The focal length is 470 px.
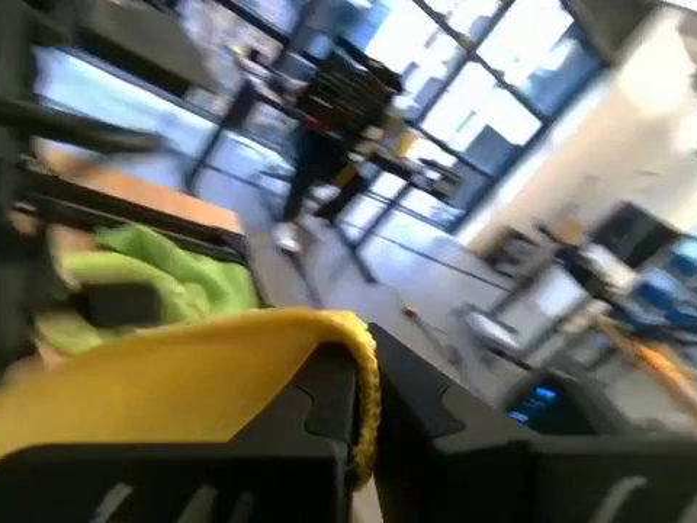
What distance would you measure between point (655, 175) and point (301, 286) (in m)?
4.14

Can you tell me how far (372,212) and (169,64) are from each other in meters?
3.24

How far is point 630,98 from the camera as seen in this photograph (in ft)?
15.91

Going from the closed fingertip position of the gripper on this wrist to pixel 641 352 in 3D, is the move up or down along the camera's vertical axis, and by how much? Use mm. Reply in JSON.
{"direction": "down", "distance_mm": 473}

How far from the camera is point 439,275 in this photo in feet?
14.57

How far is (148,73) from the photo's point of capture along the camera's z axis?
33.79 inches

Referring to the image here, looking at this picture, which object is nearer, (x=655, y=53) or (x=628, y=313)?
(x=628, y=313)

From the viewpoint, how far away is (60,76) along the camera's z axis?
2840mm

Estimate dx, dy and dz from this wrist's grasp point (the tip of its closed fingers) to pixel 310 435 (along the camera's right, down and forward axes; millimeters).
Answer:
(-8, 3, -51)

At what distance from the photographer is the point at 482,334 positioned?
3689 mm

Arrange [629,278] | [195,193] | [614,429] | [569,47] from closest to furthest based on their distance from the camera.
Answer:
[614,429] → [195,193] → [629,278] → [569,47]

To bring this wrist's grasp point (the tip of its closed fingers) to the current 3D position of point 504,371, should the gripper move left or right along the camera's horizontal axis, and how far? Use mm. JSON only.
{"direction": "right", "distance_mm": 1169}

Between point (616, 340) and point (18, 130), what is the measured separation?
3.07 meters

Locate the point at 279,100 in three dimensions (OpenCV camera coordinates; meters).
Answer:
(-0.342, -0.788, 2.293)

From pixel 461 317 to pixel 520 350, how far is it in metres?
0.52

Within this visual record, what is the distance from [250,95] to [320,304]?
1.20m

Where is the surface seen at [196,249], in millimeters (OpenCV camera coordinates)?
(-227, -18, 687)

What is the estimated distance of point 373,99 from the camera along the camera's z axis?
2423 mm

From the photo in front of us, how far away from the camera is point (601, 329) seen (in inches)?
114.61

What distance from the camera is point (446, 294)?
419.4 cm

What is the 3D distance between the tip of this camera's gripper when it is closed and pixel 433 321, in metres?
3.50

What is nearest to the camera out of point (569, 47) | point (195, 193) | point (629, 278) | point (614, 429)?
point (614, 429)

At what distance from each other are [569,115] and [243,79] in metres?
3.98

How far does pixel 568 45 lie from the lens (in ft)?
15.35

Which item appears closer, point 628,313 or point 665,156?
point 628,313

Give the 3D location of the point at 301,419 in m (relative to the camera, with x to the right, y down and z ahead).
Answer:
(-0.006, 0.021, 0.063)

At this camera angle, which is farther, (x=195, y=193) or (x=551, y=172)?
(x=551, y=172)
